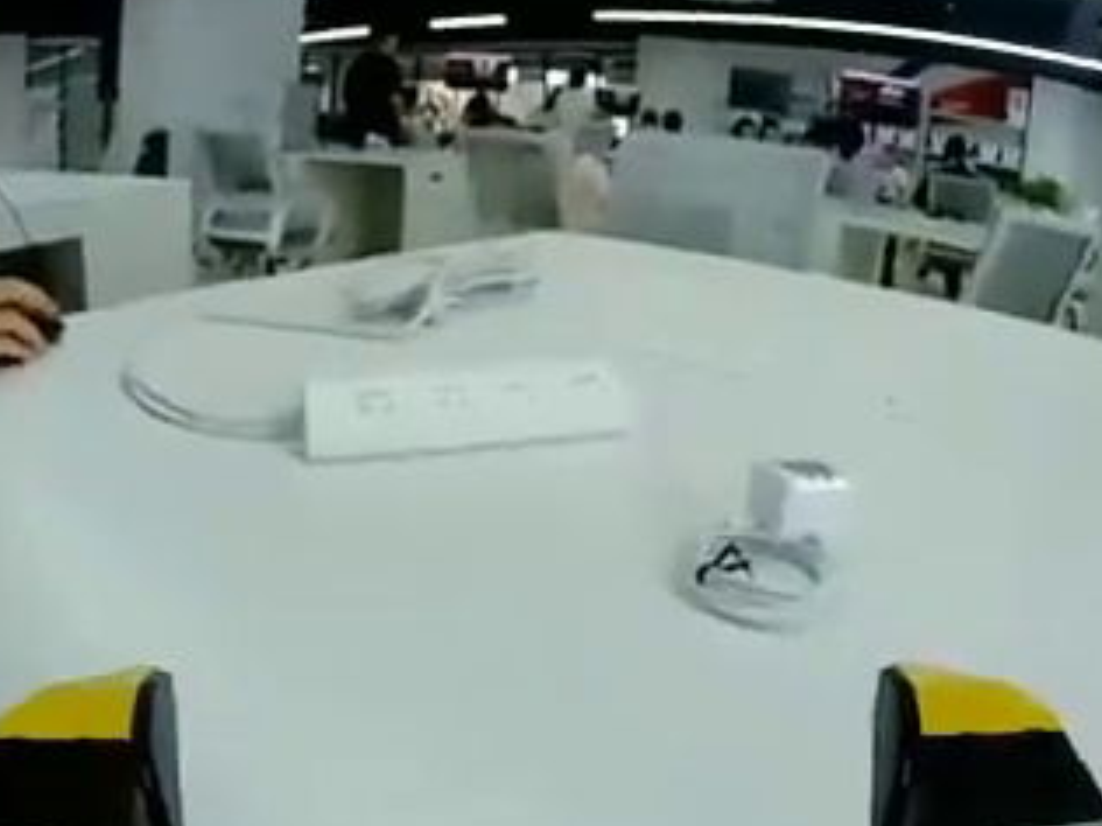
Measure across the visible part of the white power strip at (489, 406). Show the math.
Physical size ≈ 20.1 cm
Opposite edges: (306, 425), (627, 393)
Size in the image = sqrt((627 - 306)^2 + (425 - 393)^2) = 323 px
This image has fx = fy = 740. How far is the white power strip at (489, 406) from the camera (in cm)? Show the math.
Depth = focal length * physical size / size in the image = 740 * 20.1 / 323 = 46.0 cm
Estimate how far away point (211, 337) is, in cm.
62.3
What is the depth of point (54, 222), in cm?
179.8
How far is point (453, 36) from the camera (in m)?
5.013
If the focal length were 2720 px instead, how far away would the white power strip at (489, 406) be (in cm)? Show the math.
Depth = focal length * physical size / size in the image = 2720 * 20.1 / 323 = 169.3 cm
